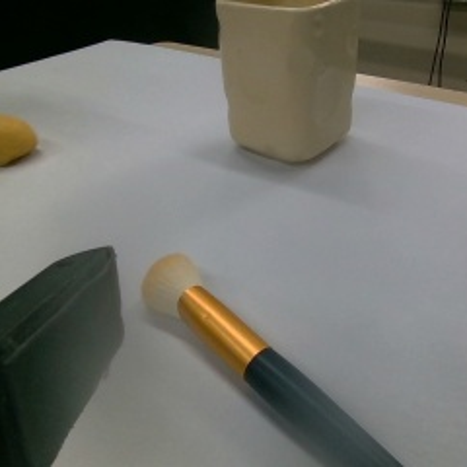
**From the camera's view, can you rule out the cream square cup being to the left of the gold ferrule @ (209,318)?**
yes

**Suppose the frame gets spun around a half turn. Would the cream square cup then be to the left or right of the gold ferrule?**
left

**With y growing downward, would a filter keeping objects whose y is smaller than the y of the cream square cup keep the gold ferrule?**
no

